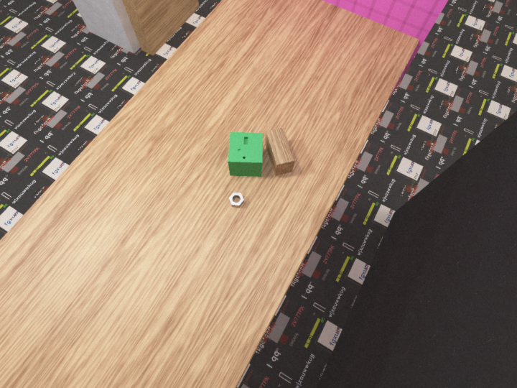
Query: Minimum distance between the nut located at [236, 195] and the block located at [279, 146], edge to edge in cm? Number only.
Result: 8.2
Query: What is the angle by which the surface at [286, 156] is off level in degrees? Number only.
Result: 0
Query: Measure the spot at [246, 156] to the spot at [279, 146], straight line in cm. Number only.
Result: 7.2
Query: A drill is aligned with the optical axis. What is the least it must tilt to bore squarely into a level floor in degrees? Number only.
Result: 23
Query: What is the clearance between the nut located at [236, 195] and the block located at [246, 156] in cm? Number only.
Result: 4.3
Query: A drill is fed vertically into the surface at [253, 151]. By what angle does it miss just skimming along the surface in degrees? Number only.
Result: 90
